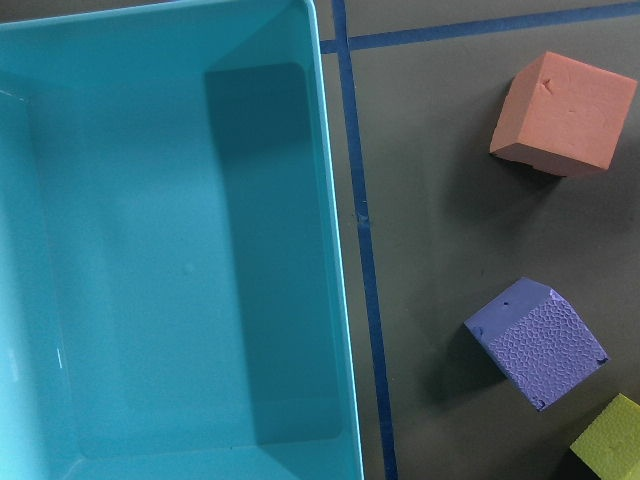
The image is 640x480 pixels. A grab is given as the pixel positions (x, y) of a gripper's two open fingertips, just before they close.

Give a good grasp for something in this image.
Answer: [[484, 374], [574, 304]]

